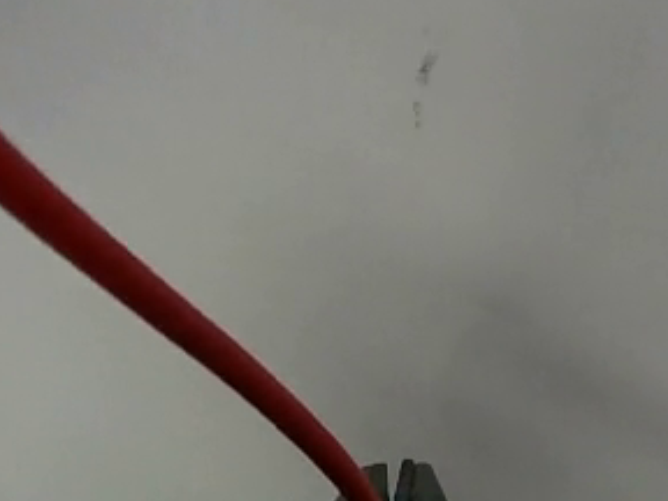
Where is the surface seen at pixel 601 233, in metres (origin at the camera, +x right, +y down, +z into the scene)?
(0.047, -0.003, 0.159)

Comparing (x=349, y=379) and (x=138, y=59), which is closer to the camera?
(x=349, y=379)

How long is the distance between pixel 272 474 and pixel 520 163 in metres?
0.08

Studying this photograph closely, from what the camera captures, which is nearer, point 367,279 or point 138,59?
point 367,279

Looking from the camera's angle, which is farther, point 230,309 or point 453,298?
point 230,309

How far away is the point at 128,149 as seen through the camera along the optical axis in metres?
0.20

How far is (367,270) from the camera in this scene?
7.04 inches

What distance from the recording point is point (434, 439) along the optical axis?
0.17m

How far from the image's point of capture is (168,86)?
0.20 m

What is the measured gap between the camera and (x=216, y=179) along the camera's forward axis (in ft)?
0.64

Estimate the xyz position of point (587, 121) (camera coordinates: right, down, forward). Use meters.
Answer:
(0.044, -0.022, 0.160)

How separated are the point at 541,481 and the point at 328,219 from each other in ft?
0.21

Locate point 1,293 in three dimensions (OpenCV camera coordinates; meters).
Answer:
(-0.076, 0.010, 0.220)

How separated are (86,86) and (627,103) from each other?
0.12 meters

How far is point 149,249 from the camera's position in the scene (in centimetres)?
20.1

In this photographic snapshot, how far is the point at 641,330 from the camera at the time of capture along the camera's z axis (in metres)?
0.16

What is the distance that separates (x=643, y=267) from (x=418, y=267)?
0.137ft

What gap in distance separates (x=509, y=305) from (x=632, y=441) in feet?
0.11

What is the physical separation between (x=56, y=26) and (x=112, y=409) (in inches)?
3.29

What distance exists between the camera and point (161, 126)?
0.20 metres

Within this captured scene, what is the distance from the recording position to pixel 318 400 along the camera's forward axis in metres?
0.18
